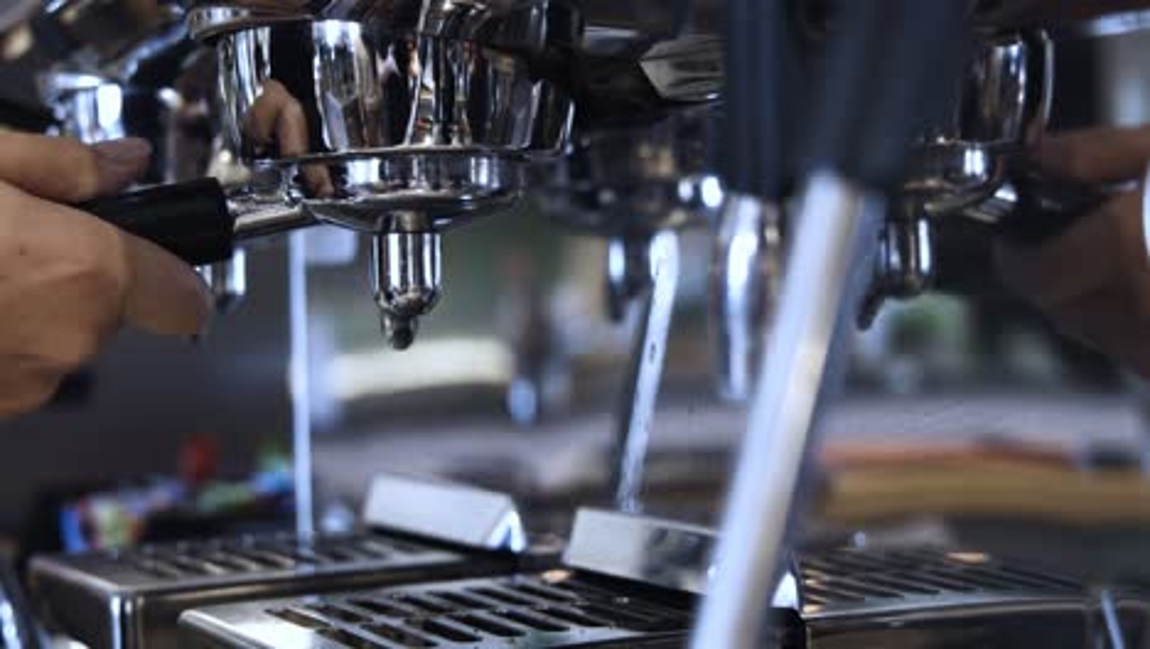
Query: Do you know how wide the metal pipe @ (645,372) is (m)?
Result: around 0.010 m
